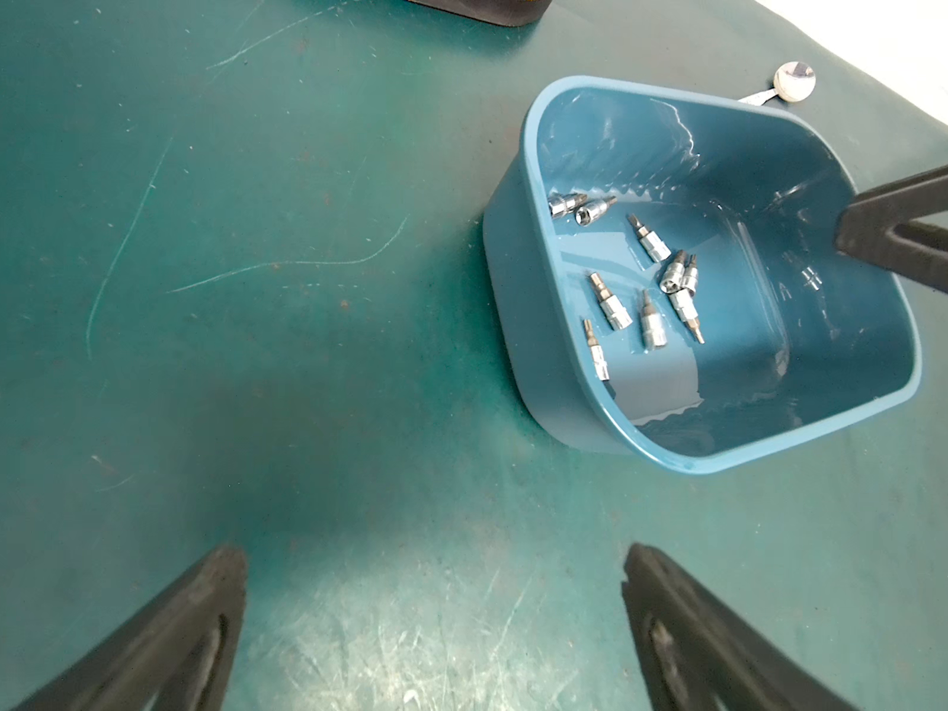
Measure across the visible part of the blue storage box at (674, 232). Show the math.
True size ≈ 16.1 cm
Endpoints: (623, 81), (752, 459)
Size in the image = √((752 − 623)² + (459 − 81)²) = 399 px
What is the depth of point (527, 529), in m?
0.18
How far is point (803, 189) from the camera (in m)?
0.25
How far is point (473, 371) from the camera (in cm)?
19.2
